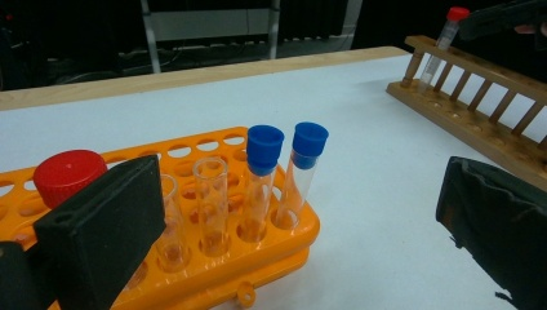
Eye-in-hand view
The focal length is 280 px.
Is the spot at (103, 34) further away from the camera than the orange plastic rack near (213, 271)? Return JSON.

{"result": true}

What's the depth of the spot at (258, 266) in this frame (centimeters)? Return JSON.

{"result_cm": 16.8}

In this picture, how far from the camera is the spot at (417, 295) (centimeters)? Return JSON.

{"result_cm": 19.5}

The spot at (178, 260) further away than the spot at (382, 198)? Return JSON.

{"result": false}

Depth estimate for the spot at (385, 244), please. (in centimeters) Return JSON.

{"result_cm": 22.5}

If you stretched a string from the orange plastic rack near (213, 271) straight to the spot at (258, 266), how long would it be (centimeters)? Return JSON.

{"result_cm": 3.0}

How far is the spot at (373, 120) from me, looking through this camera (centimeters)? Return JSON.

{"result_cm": 37.1}

